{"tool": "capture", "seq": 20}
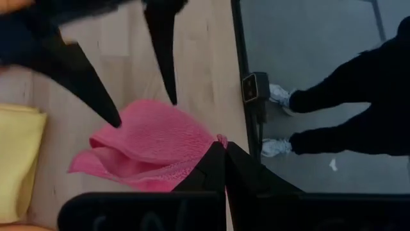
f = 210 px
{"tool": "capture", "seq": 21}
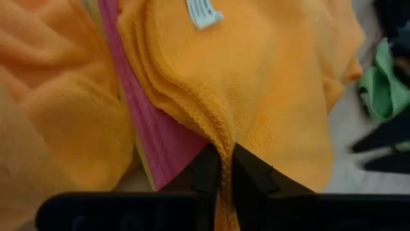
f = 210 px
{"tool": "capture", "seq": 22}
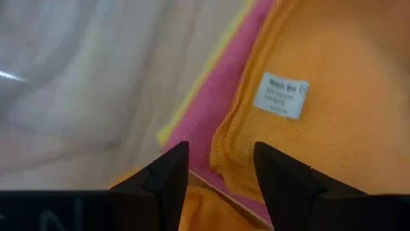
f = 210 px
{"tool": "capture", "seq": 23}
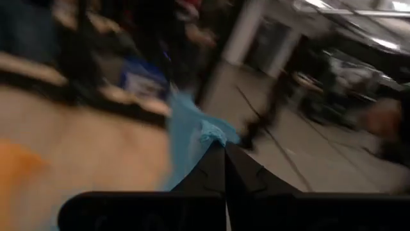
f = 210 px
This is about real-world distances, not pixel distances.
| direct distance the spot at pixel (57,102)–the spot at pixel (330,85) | 4737 mm |
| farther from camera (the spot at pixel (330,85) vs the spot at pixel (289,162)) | the spot at pixel (330,85) |
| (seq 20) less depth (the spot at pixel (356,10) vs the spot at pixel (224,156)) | the spot at pixel (224,156) |
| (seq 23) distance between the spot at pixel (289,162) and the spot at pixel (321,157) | 827 mm |
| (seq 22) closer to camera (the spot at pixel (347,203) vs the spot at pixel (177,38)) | the spot at pixel (347,203) |
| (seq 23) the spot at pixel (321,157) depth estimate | 3108 mm |
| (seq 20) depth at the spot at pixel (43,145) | 286 mm |
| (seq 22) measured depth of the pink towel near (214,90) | 141 mm |
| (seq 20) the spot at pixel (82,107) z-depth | 308 mm |
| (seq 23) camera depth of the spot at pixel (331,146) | 3674 mm |
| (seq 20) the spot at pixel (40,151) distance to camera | 283 mm |
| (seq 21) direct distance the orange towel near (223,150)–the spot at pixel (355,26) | 273 mm |
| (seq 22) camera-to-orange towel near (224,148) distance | 135 mm |
